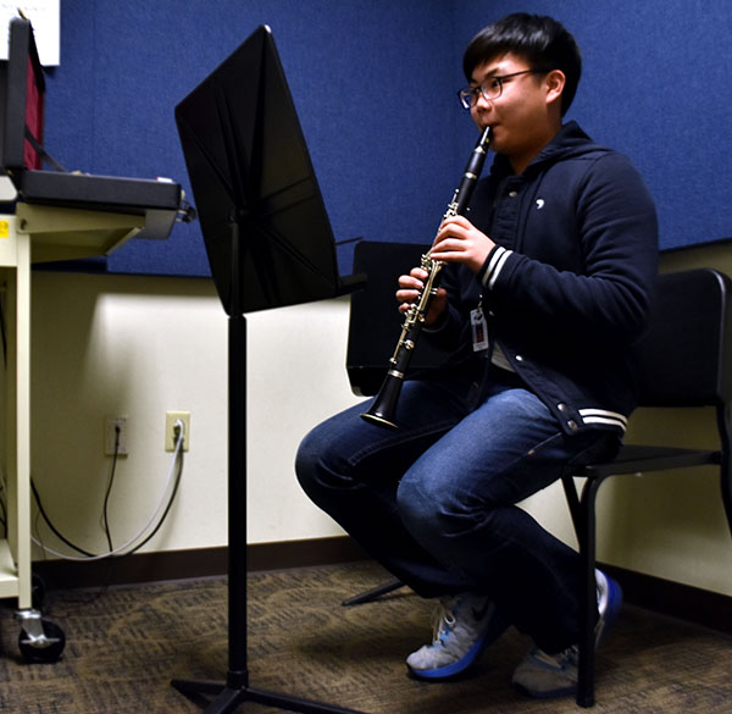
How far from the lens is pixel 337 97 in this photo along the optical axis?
230 cm

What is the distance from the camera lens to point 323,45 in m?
2.28

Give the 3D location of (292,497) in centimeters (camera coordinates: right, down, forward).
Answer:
(-21, 40, 223)

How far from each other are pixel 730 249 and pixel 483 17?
1149 mm

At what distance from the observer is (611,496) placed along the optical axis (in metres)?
1.92

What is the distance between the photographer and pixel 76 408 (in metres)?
2.01

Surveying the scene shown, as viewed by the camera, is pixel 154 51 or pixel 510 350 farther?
pixel 154 51

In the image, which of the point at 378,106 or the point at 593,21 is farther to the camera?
the point at 378,106

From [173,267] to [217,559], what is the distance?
2.60 feet

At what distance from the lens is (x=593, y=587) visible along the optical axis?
1.30 meters

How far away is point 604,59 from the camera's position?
75.4 inches

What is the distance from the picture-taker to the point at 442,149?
2459mm

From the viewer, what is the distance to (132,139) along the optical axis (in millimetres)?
2057

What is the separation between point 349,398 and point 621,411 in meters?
1.10

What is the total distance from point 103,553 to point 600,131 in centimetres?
163

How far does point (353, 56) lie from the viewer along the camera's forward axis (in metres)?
2.32

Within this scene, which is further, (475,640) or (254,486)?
(254,486)

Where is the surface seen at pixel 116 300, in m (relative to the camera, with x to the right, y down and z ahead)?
(-0.65, -0.15, 2.04)

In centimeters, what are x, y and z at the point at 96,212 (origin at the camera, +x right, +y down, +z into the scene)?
(-52, -28, 152)

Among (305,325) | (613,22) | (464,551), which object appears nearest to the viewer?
(464,551)

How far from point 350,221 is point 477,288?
90 cm

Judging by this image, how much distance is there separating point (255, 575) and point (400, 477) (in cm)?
84

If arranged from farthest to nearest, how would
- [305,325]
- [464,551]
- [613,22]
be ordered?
1. [305,325]
2. [613,22]
3. [464,551]
